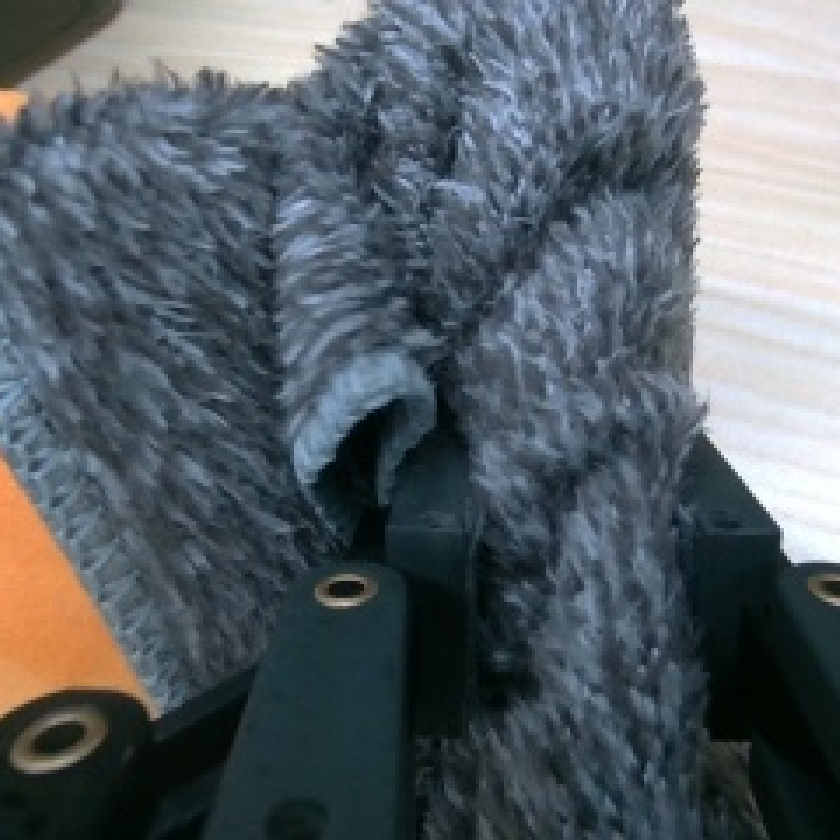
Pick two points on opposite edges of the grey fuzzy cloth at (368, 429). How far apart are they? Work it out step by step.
Physical size ~ 8.0 cm
Edges: (1, 451), (700, 410)
Size in the image = sqrt((700 - 1)**2 + (451 - 410)**2) = 700 px
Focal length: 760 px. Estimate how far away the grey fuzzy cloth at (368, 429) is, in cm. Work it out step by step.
Distance = focal length * physical size / size in the image = 760 * 8.0 / 700 = 8.7 cm
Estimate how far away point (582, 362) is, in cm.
8.1
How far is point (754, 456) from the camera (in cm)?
19.3
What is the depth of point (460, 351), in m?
0.09
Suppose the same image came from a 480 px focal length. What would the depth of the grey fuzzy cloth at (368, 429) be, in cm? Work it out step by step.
Distance = focal length * physical size / size in the image = 480 * 8.0 / 700 = 5.5 cm
